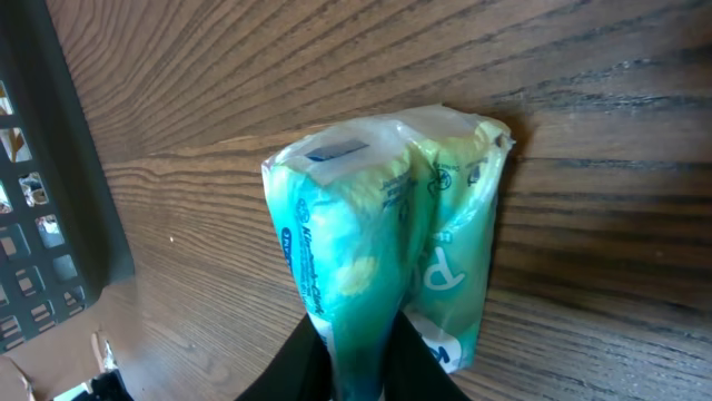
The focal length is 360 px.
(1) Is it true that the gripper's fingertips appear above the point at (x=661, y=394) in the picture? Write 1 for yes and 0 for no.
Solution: 1
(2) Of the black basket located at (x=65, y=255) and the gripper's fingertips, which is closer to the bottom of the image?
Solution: the gripper's fingertips
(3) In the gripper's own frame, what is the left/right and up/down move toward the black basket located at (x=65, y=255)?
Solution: 24.6 centimetres to the left / 10.2 centimetres down
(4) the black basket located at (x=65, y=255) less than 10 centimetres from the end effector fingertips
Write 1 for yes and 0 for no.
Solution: 0
